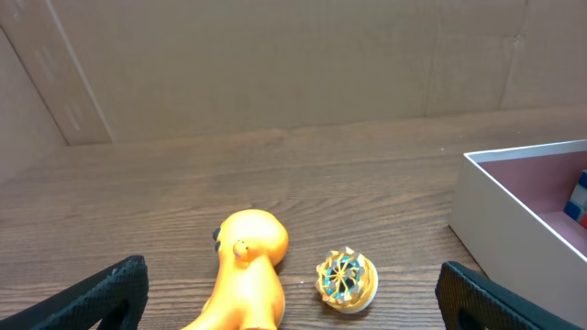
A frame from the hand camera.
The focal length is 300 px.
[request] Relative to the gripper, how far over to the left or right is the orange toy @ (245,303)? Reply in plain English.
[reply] 0.033 m left, roughly.
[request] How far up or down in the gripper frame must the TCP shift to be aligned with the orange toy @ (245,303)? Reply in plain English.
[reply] 0.104 m down in the wrist view.
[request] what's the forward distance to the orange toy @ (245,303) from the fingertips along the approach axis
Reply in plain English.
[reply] Approximately 0.072 m.
